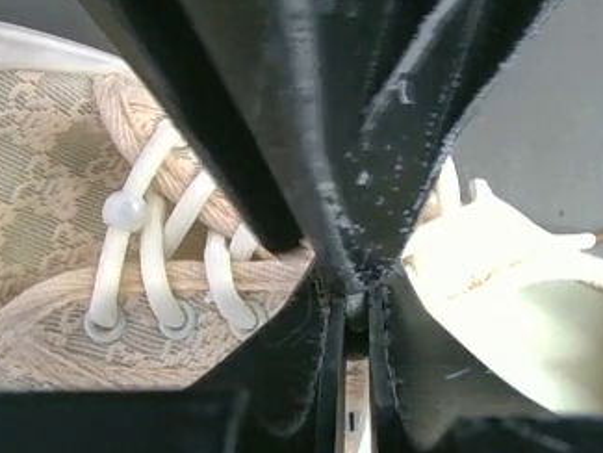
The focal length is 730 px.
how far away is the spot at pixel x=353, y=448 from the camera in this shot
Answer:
11.6 centimeters
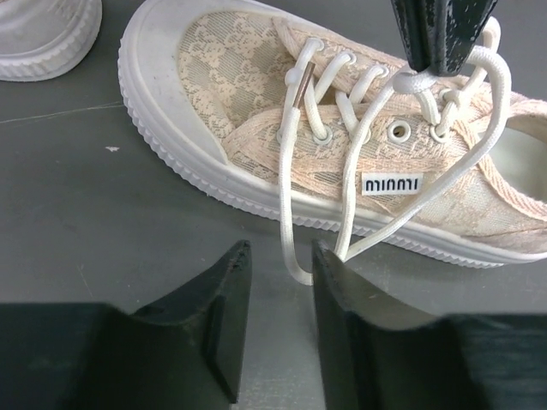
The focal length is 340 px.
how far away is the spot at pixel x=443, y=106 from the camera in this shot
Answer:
13.6 centimeters
